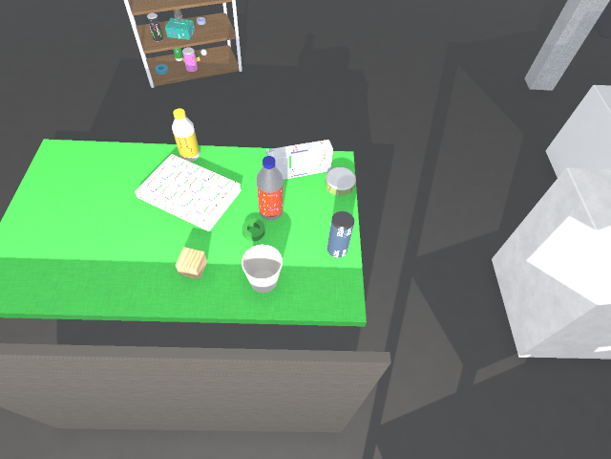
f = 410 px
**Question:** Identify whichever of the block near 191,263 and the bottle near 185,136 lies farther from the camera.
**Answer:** bottle

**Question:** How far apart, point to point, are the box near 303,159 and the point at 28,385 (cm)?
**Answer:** 83.8

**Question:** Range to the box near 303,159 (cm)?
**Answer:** 114.2

